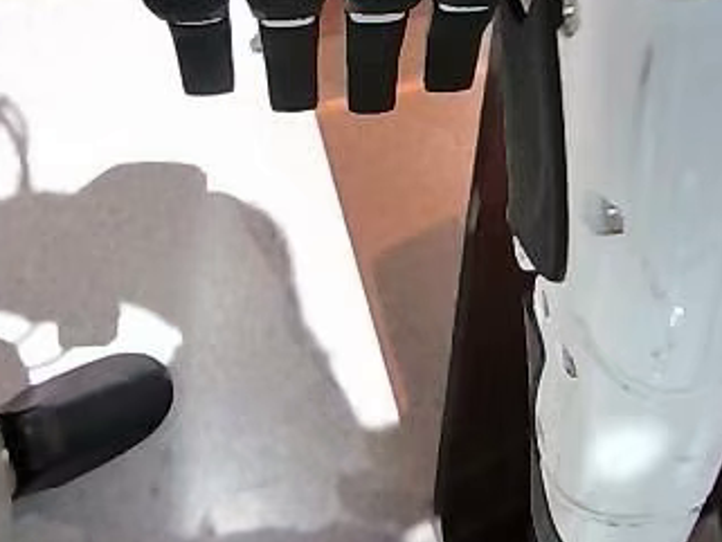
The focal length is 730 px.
Q1. How far is the brown panel at (466, 369) to pixel (66, 174)? Answer in millimeters.
A1. About 302 millimeters, straight-line.

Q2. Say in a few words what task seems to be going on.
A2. Unclear; a robot hand over a surface

Q3. Which one's nearer, pixel (419, 318) or pixel (66, 174)?
A3. Pixel (66, 174) is closest.

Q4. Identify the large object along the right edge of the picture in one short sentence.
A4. It is a glossy white, rounded piece that looks like part of a robot.

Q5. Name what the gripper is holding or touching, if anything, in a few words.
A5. Nothing that can be seen

